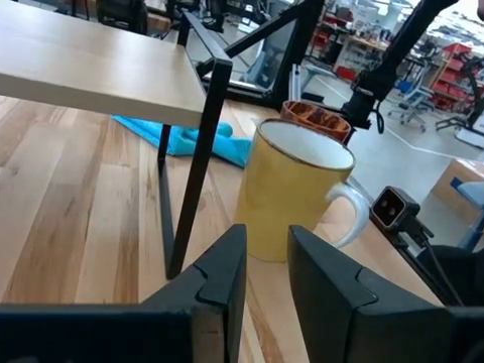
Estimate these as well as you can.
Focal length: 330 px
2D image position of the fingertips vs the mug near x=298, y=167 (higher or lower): Lower.
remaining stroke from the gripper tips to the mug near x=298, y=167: 0.16 metres.
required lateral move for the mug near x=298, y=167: Right.
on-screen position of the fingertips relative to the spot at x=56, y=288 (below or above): Above.
